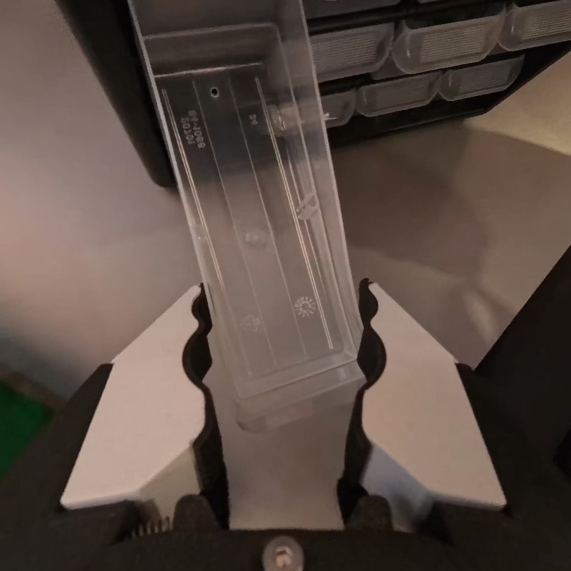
pixel (454, 158) distance from viewpoint (centimetres) = 29.4
pixel (528, 55) z-depth (centimetres) = 23.3
z offset pixel (382, 164) from pixel (222, 44) (centimetres) = 14.1
direct distance pixel (222, 44)–pixel (454, 158) (centimetres) = 22.3
pixel (108, 345) range from camera (centimetres) = 23.3
far object pixel (556, 336) vs pixel (214, 189) = pixel (556, 336)
